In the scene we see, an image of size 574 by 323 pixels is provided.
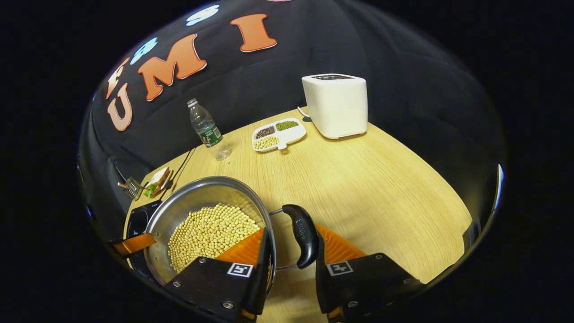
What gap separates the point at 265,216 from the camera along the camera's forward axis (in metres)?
0.137

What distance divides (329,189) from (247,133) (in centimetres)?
39.5

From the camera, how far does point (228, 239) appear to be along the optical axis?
0.577ft

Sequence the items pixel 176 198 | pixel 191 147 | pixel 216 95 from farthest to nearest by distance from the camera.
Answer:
pixel 191 147 → pixel 216 95 → pixel 176 198

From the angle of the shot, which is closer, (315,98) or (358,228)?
(358,228)

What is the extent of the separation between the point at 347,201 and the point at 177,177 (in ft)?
1.783

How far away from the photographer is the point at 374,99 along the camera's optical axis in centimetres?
62.0

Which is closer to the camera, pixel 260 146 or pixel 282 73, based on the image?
pixel 260 146

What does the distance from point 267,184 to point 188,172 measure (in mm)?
337

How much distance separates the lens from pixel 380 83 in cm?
51.6

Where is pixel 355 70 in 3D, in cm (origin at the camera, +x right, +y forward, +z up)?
(33.8, 51.6, 53.7)

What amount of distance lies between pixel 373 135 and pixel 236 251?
0.370 metres

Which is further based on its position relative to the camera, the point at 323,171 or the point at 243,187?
the point at 323,171

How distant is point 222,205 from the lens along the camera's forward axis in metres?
0.229

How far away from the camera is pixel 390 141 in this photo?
0.900ft

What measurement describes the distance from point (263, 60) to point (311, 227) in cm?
65.4

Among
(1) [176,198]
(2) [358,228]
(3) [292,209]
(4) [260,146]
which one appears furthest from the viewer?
(4) [260,146]

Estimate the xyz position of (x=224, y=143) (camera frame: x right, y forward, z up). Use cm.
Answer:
(-19.4, 40.7, 7.5)

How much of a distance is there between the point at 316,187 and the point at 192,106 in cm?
38.9

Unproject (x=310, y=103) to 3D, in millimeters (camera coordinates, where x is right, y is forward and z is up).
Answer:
(61, 356, 188)

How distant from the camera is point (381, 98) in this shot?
572mm

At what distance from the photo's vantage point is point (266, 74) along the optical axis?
1.606ft

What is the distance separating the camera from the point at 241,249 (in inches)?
3.52
